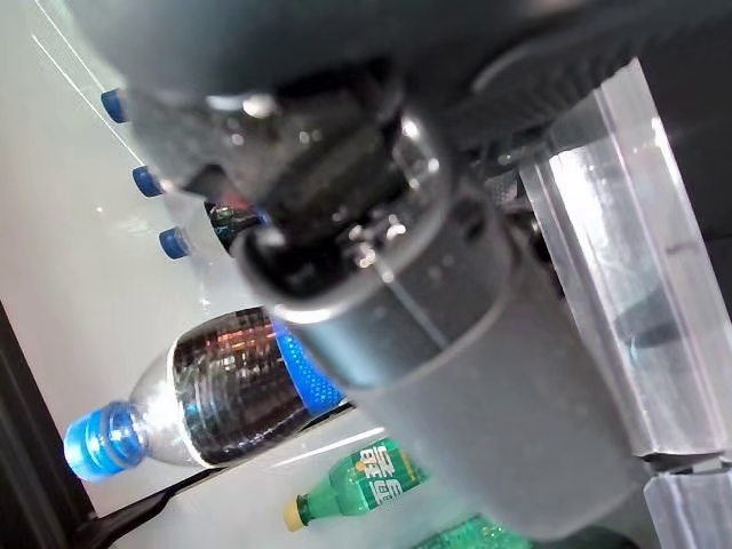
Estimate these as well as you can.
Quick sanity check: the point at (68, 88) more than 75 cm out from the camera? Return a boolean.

false

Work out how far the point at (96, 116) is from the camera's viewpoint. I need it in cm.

Roughly 53.2 cm from the viewpoint.

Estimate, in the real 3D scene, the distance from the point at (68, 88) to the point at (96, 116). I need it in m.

About 0.048 m.

